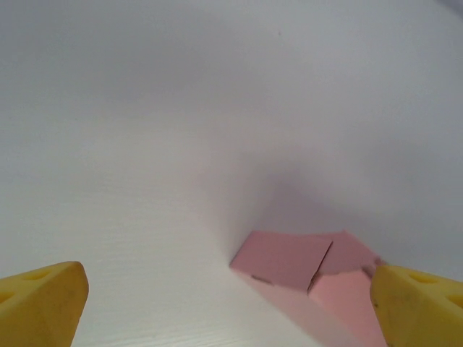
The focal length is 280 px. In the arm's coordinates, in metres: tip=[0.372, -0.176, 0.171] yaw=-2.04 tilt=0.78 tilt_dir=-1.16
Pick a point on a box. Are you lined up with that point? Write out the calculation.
Box: at (289, 259)
Spot straight below the gripper: (129, 236)
Gap right in the image: about 0.095 m
Gap up in the image: about -0.013 m
Image right, in the arm's axes = (cos(yaw), sin(yaw)) = (cos(-2.04), sin(-2.04)) = (-0.452, -0.892)
Image up, in the arm's axes = (-sin(yaw), cos(yaw)) = (0.892, -0.452)
Move = gap right * image right + gap up * image up = 0.095 * (-0.452, -0.892) + (-0.013) * (0.892, -0.452) = (-0.055, -0.079) m
New position = tip + move = (0.372, -0.176) + (-0.055, -0.079) = (0.317, -0.255) m
Length of the move = sqrt((-0.055)^2 + (-0.079)^2) = 0.096 m
Lined up (within 0.02 m)? 0.096 >= 0.02, so no
